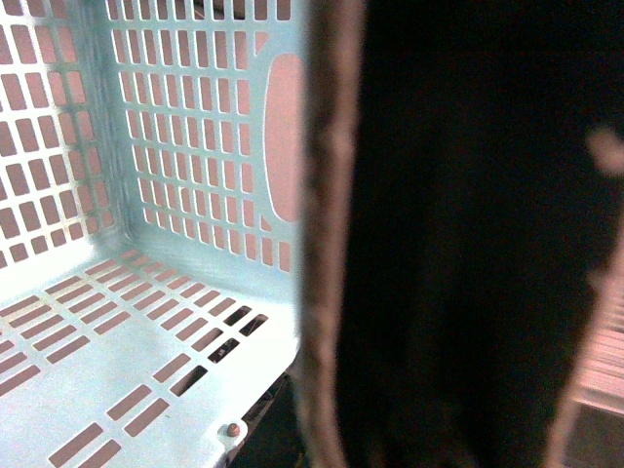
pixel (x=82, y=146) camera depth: 0.28 m
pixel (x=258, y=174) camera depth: 0.26 m
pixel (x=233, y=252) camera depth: 0.30 m
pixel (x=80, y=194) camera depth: 0.28 m
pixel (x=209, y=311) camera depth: 0.25 m
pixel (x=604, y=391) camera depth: 0.08 m
